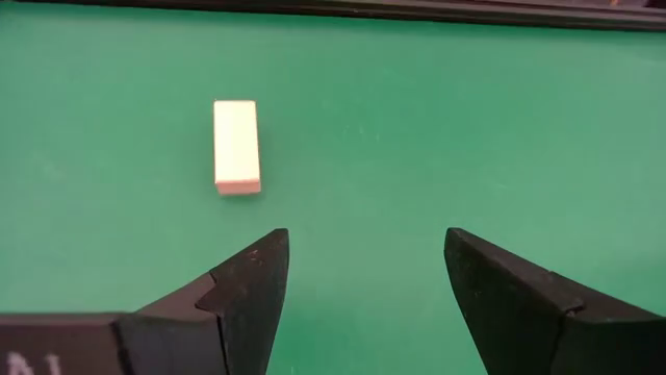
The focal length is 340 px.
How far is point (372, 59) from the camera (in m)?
0.308
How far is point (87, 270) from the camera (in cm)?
21.4
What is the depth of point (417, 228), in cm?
26.7
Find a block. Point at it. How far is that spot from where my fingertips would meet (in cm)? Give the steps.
Where the fingertips would meet: at (367, 250), depth ≈ 11.0 cm
Block: at (234, 113), depth ≈ 23.4 cm
Forward = object depth - fingertip depth = 23.4 - 11.0 = 12.4 cm
Right of the fingertips ≈ -8.0 cm
Down from the fingertips ≈ -7.3 cm
Total distance = √(forward² + right² + down²) = √(12.4² + (-8.0)² + (-7.3)²) = 16.5 cm
